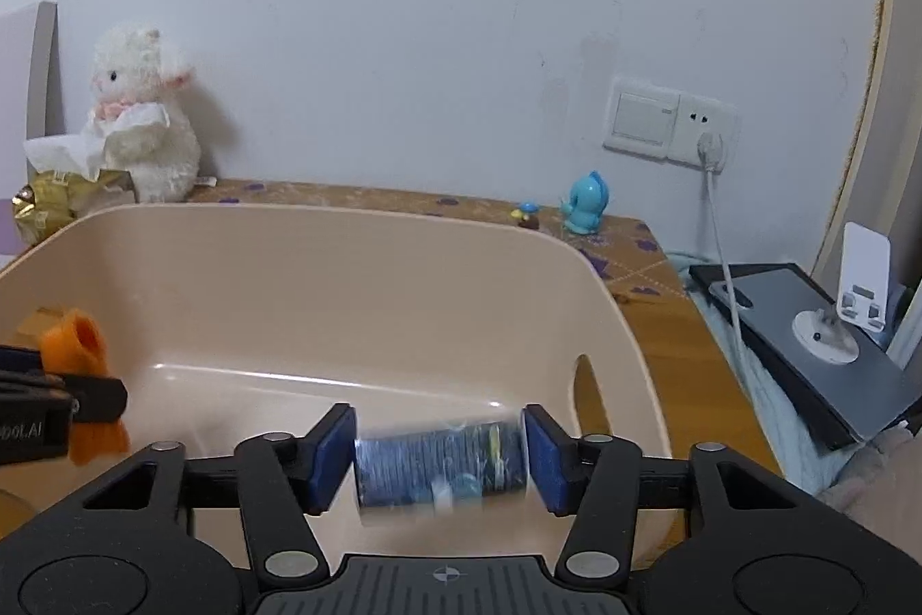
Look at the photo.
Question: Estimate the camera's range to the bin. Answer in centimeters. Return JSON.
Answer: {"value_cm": 26.8}

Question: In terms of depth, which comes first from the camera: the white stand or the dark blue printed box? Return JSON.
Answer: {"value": "dark blue printed box"}

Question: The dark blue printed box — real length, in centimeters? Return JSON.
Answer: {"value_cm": 4.3}

